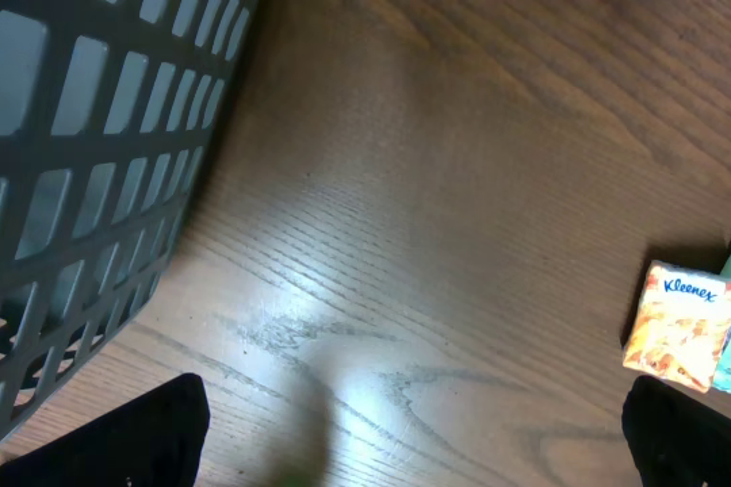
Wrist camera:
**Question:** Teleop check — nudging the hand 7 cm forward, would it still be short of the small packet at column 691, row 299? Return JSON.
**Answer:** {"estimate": true}

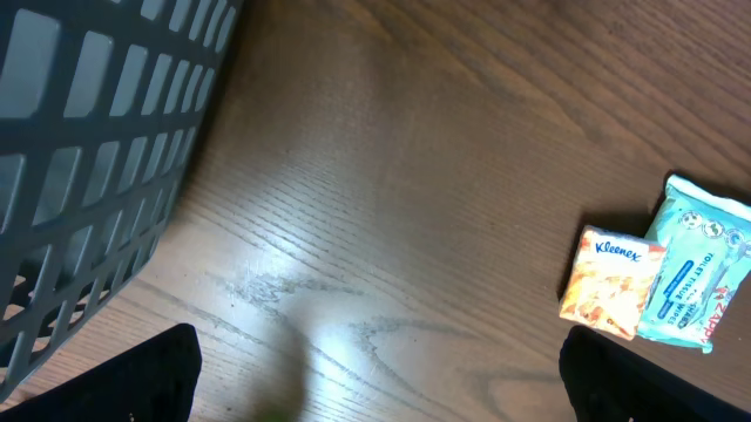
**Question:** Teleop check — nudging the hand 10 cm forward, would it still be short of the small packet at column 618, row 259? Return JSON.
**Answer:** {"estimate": true}

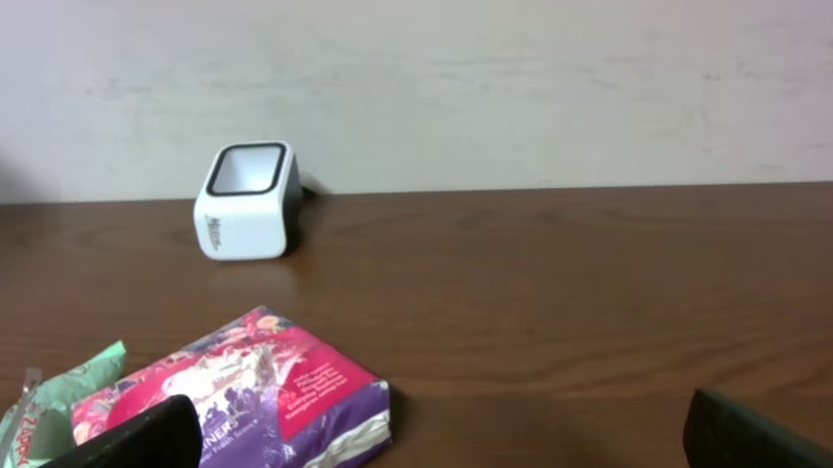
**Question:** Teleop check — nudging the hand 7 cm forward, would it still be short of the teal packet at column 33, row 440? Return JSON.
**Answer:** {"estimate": true}

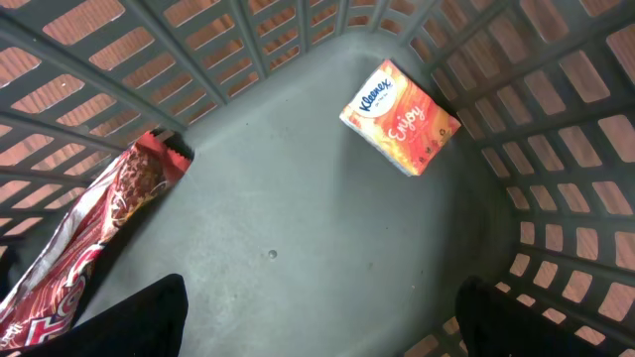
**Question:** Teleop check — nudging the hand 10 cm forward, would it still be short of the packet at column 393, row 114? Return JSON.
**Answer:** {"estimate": true}

